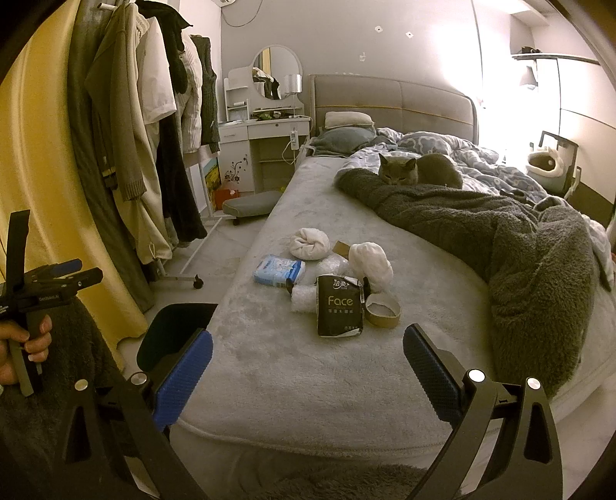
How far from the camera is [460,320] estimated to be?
0.270 m

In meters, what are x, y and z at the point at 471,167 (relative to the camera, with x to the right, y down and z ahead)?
(1.025, -0.577, 1.137)

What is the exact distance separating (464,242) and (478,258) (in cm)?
4.1

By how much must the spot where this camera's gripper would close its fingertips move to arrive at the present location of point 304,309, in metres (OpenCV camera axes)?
(-0.005, 0.028, 0.169)

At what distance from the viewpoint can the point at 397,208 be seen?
0.513m

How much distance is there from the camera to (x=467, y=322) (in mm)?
266

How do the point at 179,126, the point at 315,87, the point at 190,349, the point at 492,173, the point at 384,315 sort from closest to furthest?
the point at 190,349
the point at 384,315
the point at 179,126
the point at 492,173
the point at 315,87

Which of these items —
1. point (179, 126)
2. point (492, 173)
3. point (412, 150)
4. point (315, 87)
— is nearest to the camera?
point (179, 126)

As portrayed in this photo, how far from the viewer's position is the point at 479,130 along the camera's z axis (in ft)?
4.911

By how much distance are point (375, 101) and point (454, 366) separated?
1.999 m

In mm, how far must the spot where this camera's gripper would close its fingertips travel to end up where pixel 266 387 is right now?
140

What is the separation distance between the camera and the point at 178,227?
80.1cm

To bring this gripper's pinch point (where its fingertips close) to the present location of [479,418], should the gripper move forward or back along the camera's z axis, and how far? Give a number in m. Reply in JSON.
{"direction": "back", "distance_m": 0.087}

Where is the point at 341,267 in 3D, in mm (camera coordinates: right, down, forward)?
(51, 13, 356)

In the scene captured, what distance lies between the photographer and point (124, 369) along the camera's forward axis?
0.627 m

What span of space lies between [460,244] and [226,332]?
0.414 meters

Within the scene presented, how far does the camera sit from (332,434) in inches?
6.87

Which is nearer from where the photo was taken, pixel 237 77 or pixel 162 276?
pixel 162 276

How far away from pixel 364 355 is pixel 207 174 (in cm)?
174.8

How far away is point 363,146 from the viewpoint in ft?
3.994

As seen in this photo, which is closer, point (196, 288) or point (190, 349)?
point (190, 349)

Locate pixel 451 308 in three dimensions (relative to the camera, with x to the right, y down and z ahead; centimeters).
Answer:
(20.9, 7.2, 29.1)

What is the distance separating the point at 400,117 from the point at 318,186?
1369 millimetres

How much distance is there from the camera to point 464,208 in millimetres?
469

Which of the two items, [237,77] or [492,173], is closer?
[492,173]

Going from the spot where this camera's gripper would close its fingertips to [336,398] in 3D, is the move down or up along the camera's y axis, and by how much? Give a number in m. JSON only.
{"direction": "down", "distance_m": 0.103}

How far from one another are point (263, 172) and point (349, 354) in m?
1.940
